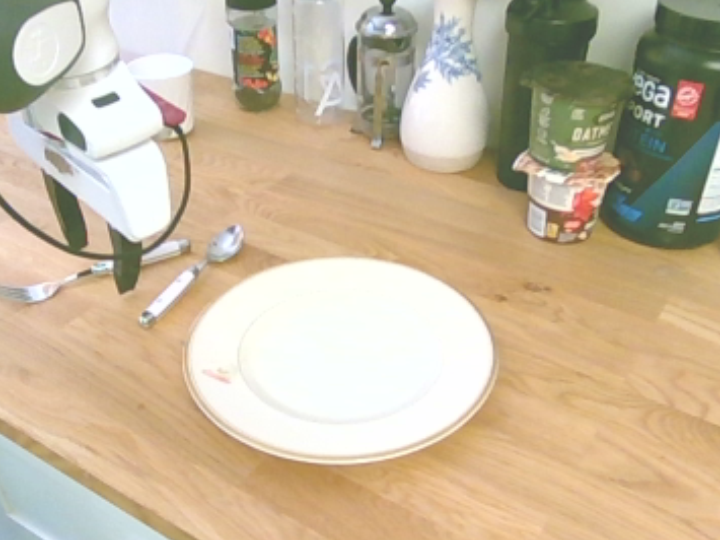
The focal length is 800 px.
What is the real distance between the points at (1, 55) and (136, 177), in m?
0.147
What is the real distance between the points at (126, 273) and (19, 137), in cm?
15.4
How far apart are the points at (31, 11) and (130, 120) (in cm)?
12.0
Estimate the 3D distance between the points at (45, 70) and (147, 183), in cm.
12.4
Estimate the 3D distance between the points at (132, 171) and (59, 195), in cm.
16.1
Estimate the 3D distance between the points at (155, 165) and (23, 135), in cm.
16.6
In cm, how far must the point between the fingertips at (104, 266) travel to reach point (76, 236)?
4.3
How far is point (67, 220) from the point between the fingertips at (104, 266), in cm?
5.4
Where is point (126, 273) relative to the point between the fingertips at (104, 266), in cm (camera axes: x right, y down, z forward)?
3.4, 0.9, -5.0
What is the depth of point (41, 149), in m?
0.689
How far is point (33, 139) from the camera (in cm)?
69.2
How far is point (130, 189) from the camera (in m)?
0.610
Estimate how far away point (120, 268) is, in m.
0.706
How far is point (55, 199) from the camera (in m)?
0.742
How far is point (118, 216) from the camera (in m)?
0.636
